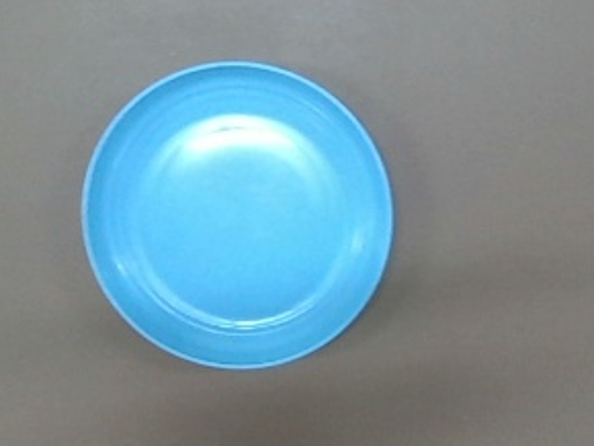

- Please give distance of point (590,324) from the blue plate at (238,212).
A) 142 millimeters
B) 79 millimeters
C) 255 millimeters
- C)
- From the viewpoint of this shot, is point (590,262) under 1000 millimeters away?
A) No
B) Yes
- B)
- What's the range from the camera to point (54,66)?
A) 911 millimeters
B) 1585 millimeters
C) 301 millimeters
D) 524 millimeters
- D)
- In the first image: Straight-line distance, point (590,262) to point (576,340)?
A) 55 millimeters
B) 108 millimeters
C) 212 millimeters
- A)
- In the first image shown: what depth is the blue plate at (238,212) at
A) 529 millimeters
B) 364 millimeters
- A)
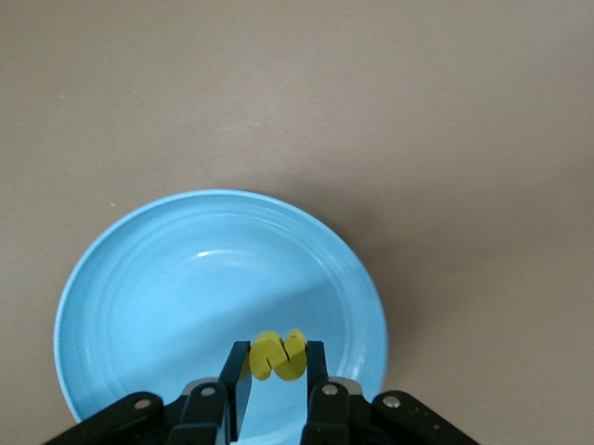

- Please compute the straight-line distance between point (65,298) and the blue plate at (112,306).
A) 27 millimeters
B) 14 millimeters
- A)
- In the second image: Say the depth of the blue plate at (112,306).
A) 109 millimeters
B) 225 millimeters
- B)
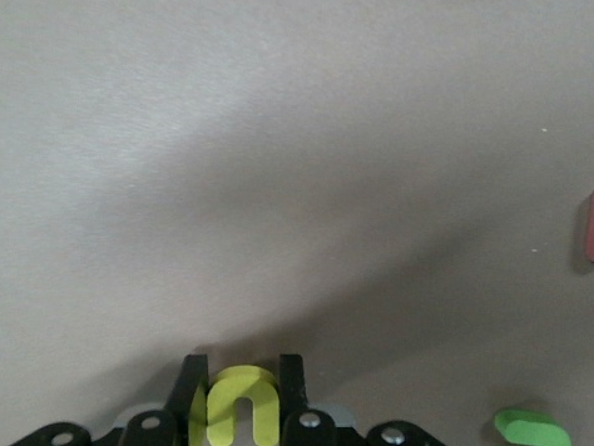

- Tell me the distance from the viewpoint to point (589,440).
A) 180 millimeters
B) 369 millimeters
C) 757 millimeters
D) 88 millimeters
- A)
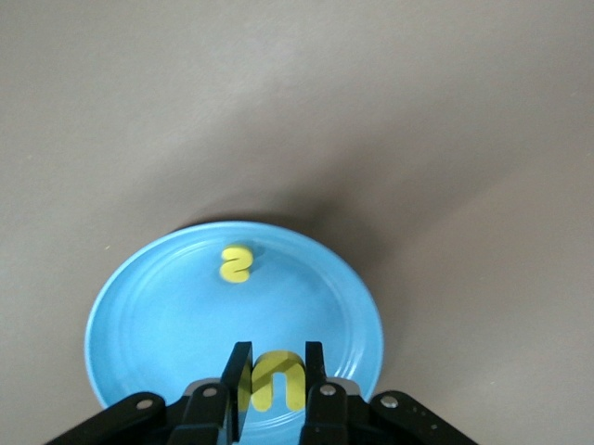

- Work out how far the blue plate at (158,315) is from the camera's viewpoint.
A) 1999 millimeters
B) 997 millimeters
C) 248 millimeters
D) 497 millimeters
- C)
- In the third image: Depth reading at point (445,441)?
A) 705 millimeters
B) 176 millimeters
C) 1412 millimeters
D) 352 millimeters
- B)
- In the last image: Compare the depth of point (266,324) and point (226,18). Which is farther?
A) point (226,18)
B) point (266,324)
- B)
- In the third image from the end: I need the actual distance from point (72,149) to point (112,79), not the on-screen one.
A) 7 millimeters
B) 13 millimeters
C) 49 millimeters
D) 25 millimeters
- C)
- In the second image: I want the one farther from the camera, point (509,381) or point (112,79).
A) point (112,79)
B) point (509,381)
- B)
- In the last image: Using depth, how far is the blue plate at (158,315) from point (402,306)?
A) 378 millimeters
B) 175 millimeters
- B)
